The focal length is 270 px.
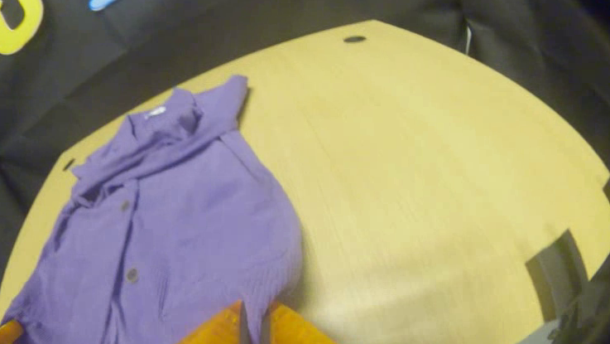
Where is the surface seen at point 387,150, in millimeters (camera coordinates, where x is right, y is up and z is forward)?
(94, 28, 291)

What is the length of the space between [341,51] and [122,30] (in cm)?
54.4

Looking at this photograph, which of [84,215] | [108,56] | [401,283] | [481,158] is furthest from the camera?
[108,56]

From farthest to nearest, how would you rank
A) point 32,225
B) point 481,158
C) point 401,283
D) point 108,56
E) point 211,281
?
point 108,56, point 32,225, point 481,158, point 211,281, point 401,283

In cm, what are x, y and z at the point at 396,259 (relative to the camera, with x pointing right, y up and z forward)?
(7.8, -7.9, 20.2)

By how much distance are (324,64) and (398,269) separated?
0.442 metres

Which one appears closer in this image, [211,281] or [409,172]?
[211,281]

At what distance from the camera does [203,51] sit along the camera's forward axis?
599 millimetres

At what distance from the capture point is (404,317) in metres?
0.164

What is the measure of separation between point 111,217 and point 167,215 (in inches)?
4.45

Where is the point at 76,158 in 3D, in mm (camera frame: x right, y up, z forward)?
(-636, 57, 548)

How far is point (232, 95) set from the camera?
418 mm

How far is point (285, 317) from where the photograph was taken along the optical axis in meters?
0.120

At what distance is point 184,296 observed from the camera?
200 mm

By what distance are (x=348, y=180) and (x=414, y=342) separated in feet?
0.612

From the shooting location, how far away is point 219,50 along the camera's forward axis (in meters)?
0.611

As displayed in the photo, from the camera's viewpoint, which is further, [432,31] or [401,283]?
[432,31]

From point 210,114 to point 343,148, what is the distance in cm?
22.7

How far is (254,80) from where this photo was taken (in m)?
0.515

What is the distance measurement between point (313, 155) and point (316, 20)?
543 mm

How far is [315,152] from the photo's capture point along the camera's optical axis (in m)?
0.317

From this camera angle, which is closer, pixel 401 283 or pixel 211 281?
pixel 401 283

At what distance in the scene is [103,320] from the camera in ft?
0.585
